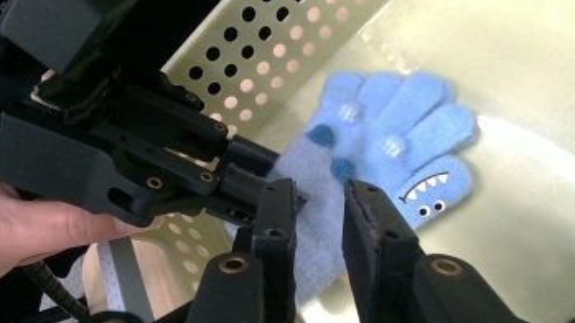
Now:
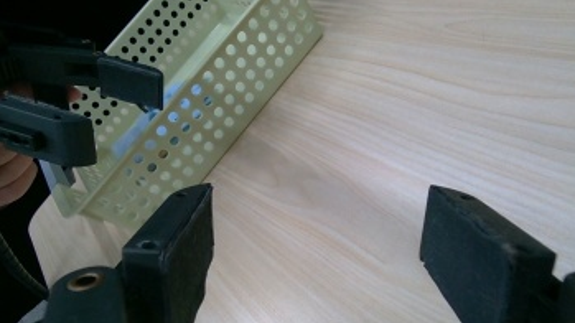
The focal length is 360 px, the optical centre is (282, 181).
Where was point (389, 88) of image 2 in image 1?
out of view
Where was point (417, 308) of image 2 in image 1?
out of view
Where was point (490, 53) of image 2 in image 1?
out of view
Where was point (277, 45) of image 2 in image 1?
out of view
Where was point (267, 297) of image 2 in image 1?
out of view
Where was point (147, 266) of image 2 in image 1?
on the gripper
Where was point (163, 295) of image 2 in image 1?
on the gripper
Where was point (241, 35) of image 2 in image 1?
out of view
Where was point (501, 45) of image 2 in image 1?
out of view
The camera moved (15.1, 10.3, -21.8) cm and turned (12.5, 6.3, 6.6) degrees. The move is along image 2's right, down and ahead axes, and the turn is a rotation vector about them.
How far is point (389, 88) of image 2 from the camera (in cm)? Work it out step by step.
In image 1: out of view, so can't triangulate
Depth ≈ 28.7 cm
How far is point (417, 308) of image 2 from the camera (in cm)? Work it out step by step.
In image 1: out of view, so can't triangulate
Depth ≈ 20.1 cm
